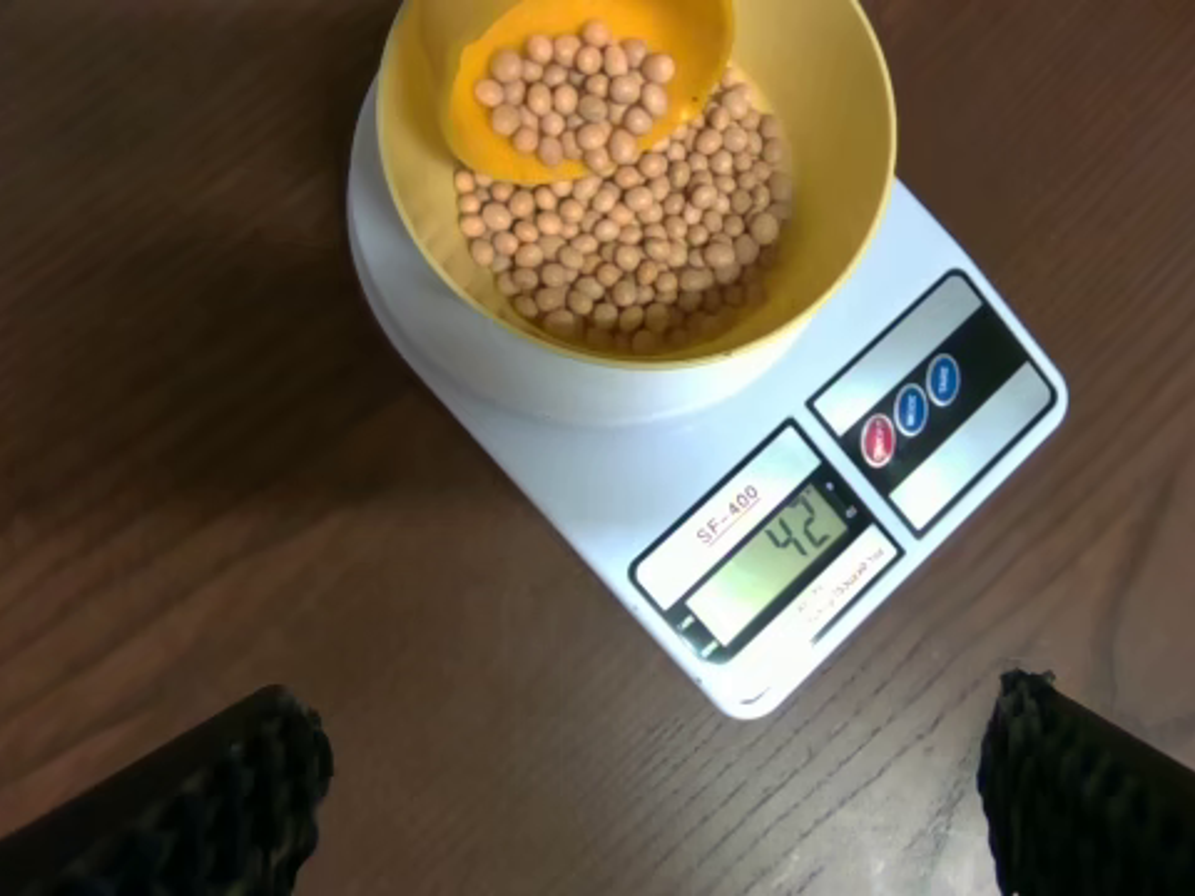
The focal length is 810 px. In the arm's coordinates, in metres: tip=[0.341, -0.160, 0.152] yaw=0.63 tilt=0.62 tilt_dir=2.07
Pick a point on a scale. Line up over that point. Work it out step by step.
Scale: at (949, 396)
Going straight down, the gripper lands at: (607, 638)
Error right in the picture: about 0.105 m
Error up in the picture: about 0.074 m
Picture right, in the arm's axes = (cos(yaw), sin(yaw)) = (cos(0.63), sin(0.63)) = (0.808, 0.589)
Picture up, in the arm's axes = (-sin(yaw), cos(yaw)) = (-0.589, 0.808)
Move = error right * picture right + error up * picture up = 0.105 * (0.808, 0.589) + 0.074 * (-0.589, 0.808) = (0.041, 0.122) m
Target = tip + move = (0.341, -0.160) + (0.041, 0.122) = (0.382, -0.038) m
Length of the move = sqrt(0.041^2 + 0.122^2) = 0.129 m
Lined up before moving (within 0.02 m)? 0.129 >= 0.02, so no
